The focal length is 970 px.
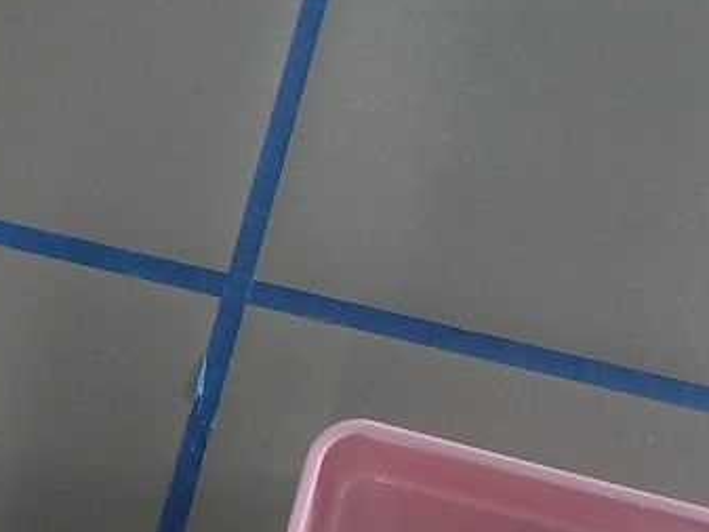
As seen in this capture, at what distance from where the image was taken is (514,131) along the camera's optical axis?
39.8 cm

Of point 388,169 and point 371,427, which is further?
point 388,169

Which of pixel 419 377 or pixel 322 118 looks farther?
pixel 322 118

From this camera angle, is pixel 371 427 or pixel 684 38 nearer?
pixel 371 427

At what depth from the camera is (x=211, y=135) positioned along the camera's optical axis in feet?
1.299

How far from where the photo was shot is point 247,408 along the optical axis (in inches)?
14.51

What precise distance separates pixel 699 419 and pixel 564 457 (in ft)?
0.180

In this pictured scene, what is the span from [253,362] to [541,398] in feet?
0.367

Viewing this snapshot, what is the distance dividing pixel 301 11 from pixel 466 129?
0.274 feet

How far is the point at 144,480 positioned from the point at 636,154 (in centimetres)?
23.3

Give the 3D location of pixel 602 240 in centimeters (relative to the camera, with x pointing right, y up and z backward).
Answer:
(9.9, 1.0, -38.7)

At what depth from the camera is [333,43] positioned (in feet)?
1.334

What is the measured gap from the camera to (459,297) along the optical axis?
38.0 cm

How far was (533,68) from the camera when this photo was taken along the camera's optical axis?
1.328ft

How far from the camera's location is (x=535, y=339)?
37.6 centimetres

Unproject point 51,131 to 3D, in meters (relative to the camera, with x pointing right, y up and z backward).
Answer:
(-0.120, 0.053, -0.396)

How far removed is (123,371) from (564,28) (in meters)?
0.226

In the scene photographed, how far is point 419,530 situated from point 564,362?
0.282ft

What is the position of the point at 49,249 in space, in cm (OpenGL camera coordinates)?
(-11.9, 0.6, -38.3)

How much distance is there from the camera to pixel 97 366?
1.221ft

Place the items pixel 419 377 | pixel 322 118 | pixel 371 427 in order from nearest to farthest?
pixel 371 427, pixel 419 377, pixel 322 118

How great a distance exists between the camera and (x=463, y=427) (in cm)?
36.8

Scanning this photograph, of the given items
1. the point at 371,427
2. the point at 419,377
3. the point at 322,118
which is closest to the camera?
the point at 371,427
